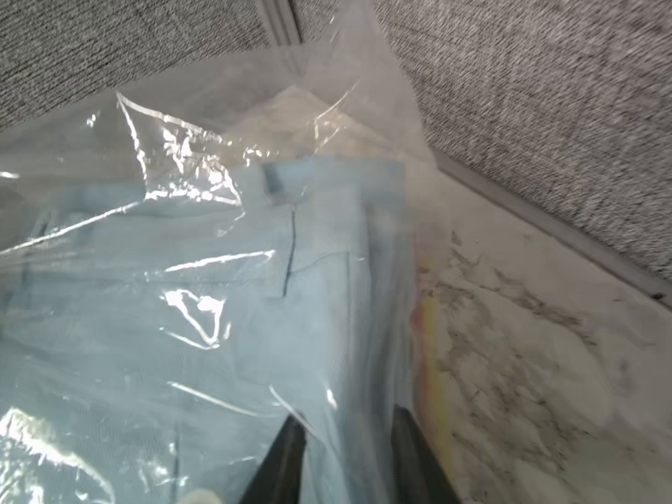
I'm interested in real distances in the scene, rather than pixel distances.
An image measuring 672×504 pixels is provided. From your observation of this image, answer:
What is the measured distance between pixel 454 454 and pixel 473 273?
0.157 meters

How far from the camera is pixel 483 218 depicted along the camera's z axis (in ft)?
1.129

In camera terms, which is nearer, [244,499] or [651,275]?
[244,499]

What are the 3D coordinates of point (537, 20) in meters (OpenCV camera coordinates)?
(0.156, -0.167, 0.233)

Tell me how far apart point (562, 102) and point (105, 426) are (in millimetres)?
361

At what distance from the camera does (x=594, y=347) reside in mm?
258

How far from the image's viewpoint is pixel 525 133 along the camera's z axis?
0.972 feet

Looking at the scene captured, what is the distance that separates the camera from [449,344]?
0.949 ft

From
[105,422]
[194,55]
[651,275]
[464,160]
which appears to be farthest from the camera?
[194,55]

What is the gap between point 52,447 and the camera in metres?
0.130

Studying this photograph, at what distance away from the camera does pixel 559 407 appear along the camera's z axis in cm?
24.6

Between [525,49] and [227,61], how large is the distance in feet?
1.451

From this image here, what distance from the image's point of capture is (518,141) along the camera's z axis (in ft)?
1.009

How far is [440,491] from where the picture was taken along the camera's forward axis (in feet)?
0.203

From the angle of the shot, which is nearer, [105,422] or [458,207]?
[105,422]

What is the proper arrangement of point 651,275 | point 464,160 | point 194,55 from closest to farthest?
1. point 651,275
2. point 464,160
3. point 194,55

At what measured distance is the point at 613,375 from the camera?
247 mm

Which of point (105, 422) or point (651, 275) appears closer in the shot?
point (105, 422)

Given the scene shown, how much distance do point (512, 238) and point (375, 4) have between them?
11.52 inches

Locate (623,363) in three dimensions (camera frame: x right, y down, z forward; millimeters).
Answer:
(242, 88, 248)

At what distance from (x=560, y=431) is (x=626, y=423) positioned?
0.169 ft

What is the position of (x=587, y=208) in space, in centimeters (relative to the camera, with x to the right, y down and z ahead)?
(24.5, -3.9, 29.0)

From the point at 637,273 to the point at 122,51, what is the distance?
659mm
